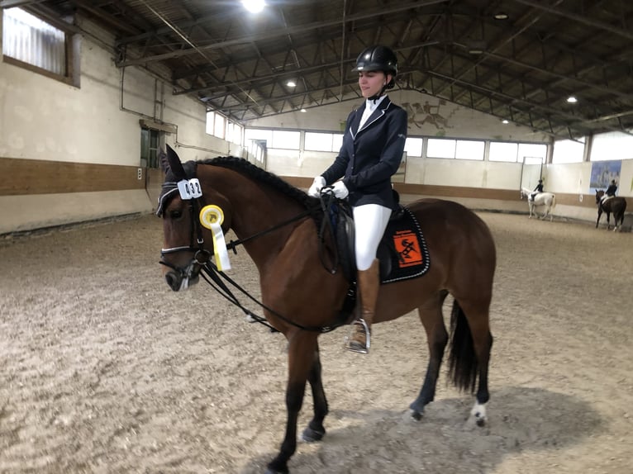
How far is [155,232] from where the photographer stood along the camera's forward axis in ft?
32.9

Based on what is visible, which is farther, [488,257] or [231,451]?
[488,257]

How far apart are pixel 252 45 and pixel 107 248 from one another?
29.3 ft

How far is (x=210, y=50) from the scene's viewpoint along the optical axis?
1288 cm

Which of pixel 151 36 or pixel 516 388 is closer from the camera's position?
pixel 516 388

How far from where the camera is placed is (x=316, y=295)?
2.12 m

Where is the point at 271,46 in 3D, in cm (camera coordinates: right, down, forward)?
(-158, -667, 1420)

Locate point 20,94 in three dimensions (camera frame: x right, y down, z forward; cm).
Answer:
(-570, -274, 781)

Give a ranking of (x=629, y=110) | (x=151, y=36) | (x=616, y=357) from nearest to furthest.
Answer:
1. (x=616, y=357)
2. (x=151, y=36)
3. (x=629, y=110)

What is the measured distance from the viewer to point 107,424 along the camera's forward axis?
2436 millimetres

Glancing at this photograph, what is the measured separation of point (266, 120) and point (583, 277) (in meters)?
20.8

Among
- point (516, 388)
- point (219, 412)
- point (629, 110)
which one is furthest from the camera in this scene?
point (629, 110)

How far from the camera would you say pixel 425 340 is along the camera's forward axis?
4180 mm

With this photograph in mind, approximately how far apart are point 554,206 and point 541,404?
68.6ft

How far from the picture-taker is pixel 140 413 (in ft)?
8.46

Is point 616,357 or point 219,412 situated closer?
point 219,412

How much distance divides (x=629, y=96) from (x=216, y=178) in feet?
52.2

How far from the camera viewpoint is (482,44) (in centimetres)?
1334

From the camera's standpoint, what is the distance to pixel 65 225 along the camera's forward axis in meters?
9.06

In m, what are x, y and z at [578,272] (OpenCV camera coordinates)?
(4.93, 0.68, 7.66)

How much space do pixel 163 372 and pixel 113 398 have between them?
1.54 feet

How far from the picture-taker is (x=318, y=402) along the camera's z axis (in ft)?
8.08

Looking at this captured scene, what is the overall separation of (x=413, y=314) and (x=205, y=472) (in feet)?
11.4
